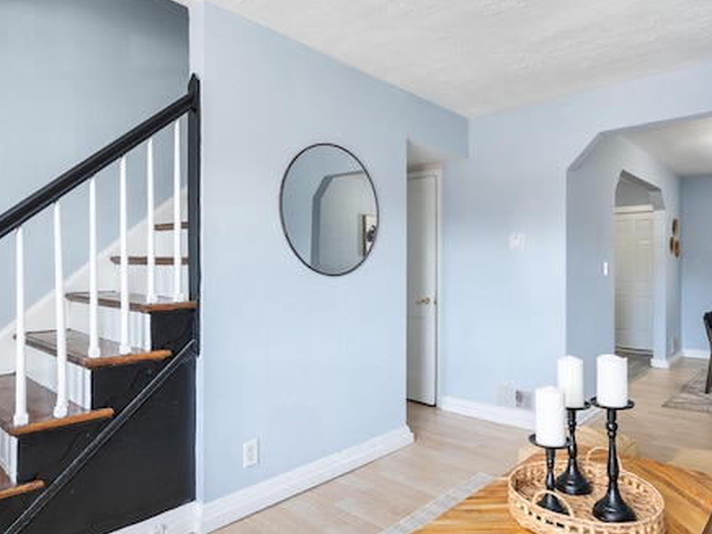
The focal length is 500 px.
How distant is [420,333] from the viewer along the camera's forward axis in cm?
426

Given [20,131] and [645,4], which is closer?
[645,4]

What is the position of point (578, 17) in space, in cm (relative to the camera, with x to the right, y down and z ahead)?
(105, -117, 234)

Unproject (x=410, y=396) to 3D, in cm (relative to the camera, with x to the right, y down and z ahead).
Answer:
(49, 114, 435)

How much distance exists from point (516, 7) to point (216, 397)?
2.23 m

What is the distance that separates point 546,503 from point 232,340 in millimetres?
1559

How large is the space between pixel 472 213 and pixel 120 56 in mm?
2576

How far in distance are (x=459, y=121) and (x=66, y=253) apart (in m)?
2.79

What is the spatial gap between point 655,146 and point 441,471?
401cm

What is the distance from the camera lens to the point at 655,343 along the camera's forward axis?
579cm

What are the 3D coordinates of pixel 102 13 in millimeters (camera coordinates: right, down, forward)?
(-1423, -1424, 2985)

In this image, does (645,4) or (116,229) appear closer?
(645,4)

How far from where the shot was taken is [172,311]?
2197 millimetres

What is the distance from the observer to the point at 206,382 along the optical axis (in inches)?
89.0

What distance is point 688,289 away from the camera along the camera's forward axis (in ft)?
21.1

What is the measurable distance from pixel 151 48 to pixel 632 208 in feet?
19.3

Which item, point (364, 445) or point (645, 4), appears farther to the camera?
point (364, 445)

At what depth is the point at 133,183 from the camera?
3064 millimetres

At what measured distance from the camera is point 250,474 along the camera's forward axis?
7.97ft

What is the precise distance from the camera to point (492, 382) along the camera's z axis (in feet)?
12.4

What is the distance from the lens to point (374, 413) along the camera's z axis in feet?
10.2

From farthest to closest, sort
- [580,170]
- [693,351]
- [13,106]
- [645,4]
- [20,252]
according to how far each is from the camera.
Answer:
[693,351] > [580,170] > [13,106] > [645,4] > [20,252]

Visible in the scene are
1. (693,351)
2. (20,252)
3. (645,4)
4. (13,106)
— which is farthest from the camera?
(693,351)
